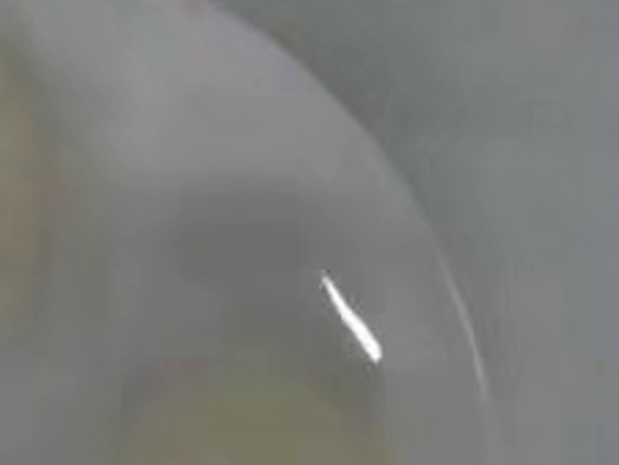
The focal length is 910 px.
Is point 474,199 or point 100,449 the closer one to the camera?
point 100,449

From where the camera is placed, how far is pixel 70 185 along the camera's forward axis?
246 millimetres

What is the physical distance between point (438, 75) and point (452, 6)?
24 mm

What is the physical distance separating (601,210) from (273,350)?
0.135m

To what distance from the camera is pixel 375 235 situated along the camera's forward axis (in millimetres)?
269

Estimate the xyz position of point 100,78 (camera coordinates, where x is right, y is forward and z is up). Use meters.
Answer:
(-0.057, 0.246, 0.041)

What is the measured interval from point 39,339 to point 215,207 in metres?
0.062

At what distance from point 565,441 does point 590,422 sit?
13 mm

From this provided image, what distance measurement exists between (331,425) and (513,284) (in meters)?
0.084

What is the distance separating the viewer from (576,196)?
0.326m

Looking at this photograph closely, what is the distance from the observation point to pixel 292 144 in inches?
10.27

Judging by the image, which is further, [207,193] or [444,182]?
[444,182]

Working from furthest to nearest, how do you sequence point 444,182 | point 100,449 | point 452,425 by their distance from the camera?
point 444,182, point 452,425, point 100,449

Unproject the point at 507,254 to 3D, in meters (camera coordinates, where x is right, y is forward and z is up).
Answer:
(0.065, 0.311, -0.008)

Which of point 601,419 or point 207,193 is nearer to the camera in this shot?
point 207,193

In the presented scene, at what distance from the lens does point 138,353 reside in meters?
0.250

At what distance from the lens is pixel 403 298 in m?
0.272

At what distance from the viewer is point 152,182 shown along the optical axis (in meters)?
0.254

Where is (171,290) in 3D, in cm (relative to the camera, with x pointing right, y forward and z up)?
(-3.9, 25.5, -1.7)

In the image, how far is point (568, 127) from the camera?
0.329m

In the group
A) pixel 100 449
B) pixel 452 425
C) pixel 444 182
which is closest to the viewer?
pixel 100 449

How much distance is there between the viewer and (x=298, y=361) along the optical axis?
266 millimetres

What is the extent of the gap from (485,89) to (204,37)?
0.354 ft
